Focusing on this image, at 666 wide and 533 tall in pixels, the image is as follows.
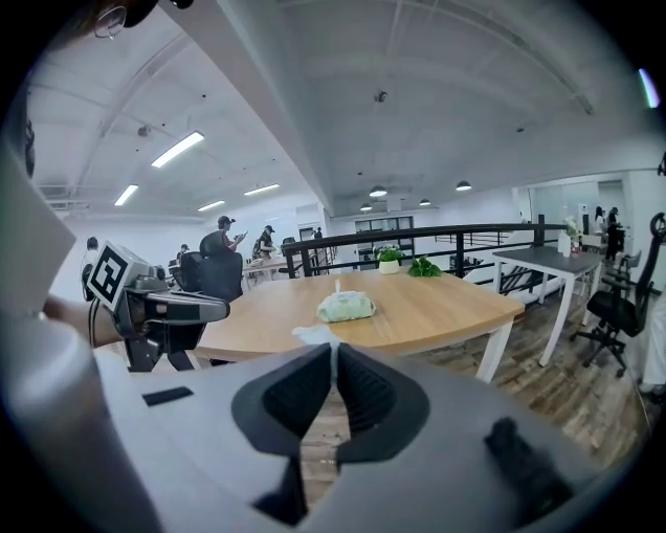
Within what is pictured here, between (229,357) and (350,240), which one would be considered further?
(350,240)

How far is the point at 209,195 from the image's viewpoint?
4978mm

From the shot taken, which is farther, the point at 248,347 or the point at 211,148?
the point at 211,148

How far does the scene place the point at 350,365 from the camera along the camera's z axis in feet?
0.29

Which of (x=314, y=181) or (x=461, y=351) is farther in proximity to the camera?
(x=314, y=181)

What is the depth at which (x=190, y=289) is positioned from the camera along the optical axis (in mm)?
1364

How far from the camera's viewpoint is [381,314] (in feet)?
1.60

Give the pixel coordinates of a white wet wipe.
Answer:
(314, 335)

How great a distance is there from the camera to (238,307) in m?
0.70

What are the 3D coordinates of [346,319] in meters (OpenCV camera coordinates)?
(0.041, 0.167, 0.478)

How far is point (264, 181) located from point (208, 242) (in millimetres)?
5112

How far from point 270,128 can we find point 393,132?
3.28 metres

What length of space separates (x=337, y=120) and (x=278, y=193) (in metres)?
3.43

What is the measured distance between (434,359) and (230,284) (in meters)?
1.70

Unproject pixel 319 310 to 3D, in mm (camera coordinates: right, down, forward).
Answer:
(-40, 136, 476)

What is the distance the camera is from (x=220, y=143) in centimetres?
277.9

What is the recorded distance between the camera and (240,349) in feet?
1.23

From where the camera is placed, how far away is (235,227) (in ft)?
17.91
